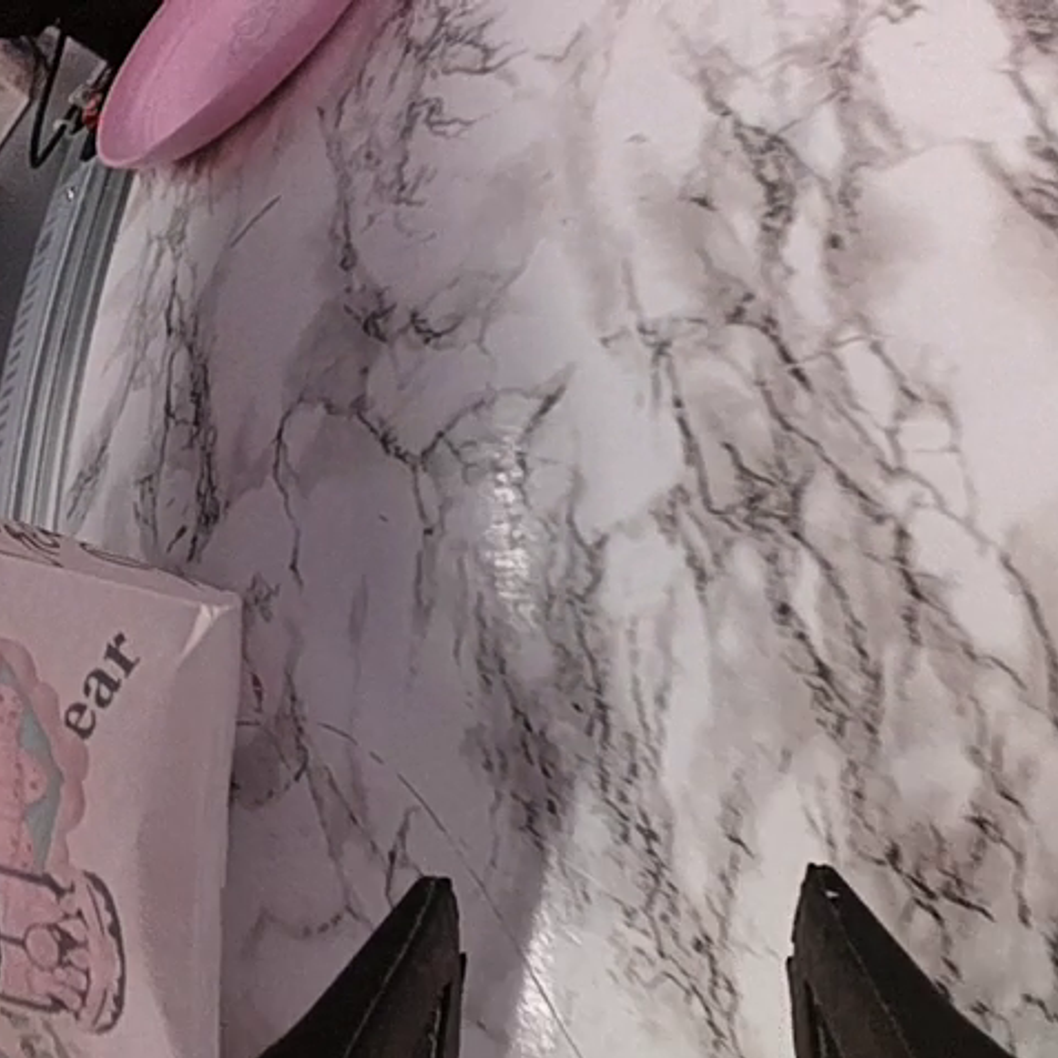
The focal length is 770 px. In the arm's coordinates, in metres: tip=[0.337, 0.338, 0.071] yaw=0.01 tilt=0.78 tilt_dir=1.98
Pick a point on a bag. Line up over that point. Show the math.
Bag: pixel (83, 666)
Spot straight below the gripper: (728, 845)
Error right in the image ≈ -0.094 m
Error up in the image ≈ 0.032 m
Image right, in the arm's axes = (cos(yaw), sin(yaw)) = (cos(0.01), sin(0.01)) = (1.000, 0.010)
Image up, in the arm's axes = (-sin(yaw), cos(yaw)) = (-0.010, 1.000)
Move = error right × image right + error up × image up = -0.094 × (1.000, 0.010) + 0.032 × (-0.010, 1.000) = (-0.094, 0.031) m
New position = tip + move = (0.337, 0.338) + (-0.094, 0.031) = (0.243, 0.369) m
Length of the move = √((-0.094)² + 0.031²) = 0.099 m
Lined up already (within 0.02 m)? 0.099 ≥ 0.02, so no
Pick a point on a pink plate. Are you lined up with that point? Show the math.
Pink plate: pixel (209, 56)
Spot straight below the gripper: (728, 845)
Error right in the image ≈ -0.250 m
Error up in the image ≈ 0.349 m
Image right, in the arm's axes = (cos(yaw), sin(yaw)) = (cos(0.01), sin(0.01)) = (1.000, 0.010)
Image up, in the arm's axes = (-sin(yaw), cos(yaw)) = (-0.010, 1.000)
Move = error right × image right + error up × image up = -0.250 × (1.000, 0.010) + 0.349 × (-0.010, 1.000) = (-0.253, 0.346) m
New position = tip + move = (0.337, 0.338) + (-0.253, 0.346) = (0.084, 0.684) m
Length of the move = √((-0.253)² + 0.346²) = 0.429 m
Lined up (within 0.02 m)? 0.429 ≥ 0.02, so no
